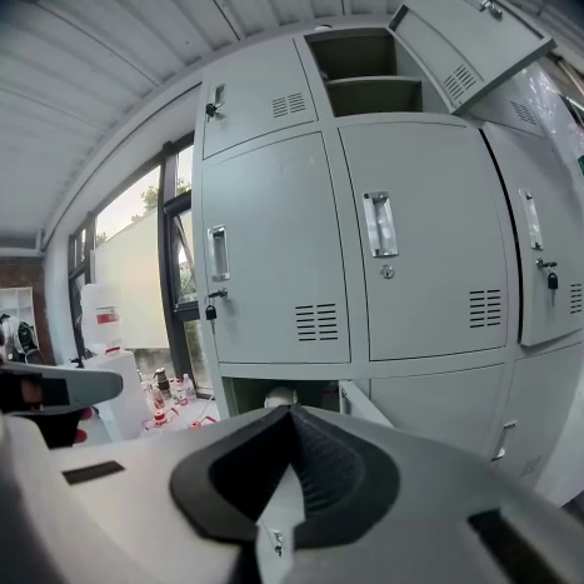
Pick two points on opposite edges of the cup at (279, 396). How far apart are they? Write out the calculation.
Real size ≈ 7.5 cm
Opposite edges: (265, 398), (296, 394)
Size in the image = sqrt((296 - 265)^2 + (398 - 394)^2) = 31 px
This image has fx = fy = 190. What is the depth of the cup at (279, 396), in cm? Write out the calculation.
Distance = focal length * real size / size in the image = 190 * 7.5 / 31 = 46.0 cm
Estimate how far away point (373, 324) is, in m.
0.286
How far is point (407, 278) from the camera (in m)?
0.263
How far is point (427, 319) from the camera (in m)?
0.261
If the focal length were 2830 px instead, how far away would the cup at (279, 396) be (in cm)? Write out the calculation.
Distance = focal length * real size / size in the image = 2830 * 7.5 / 31 = 684.7 cm
